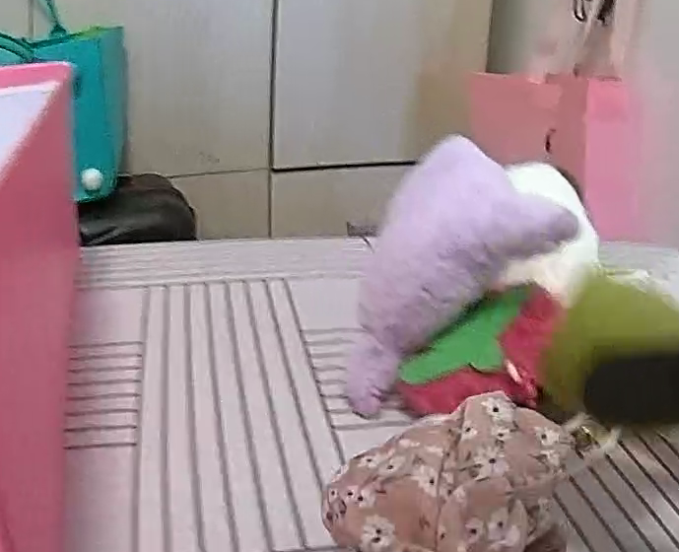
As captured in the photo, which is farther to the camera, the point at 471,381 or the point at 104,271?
the point at 104,271

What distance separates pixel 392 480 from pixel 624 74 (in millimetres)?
794

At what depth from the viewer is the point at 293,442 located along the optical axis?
0.257 metres

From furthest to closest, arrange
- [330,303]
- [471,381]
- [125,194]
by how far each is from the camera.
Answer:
[125,194] > [330,303] > [471,381]

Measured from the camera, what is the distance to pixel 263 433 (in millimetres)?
260

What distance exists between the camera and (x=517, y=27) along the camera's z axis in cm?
108.8

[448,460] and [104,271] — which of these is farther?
[104,271]

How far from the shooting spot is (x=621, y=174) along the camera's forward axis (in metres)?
0.758

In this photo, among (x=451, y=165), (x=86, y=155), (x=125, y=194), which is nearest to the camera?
(x=451, y=165)

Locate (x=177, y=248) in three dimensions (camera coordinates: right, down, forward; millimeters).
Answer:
(-94, -17, 423)

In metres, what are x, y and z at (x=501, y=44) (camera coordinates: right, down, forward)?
(0.251, -0.383, 1.142)

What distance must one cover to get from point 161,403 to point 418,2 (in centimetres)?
96.6

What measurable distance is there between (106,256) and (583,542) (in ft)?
1.009

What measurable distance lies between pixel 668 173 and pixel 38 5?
0.844 meters

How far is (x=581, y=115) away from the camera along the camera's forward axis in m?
0.750

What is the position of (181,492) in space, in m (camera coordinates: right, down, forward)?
(-0.052, 0.068, 0.228)

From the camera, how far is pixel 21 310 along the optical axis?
0.184 m

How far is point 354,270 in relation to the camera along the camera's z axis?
15.81 inches

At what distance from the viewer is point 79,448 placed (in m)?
0.248

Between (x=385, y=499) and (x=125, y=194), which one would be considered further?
(x=125, y=194)

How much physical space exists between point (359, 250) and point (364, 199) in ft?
2.566

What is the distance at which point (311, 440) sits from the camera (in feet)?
0.845

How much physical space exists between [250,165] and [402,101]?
0.848ft
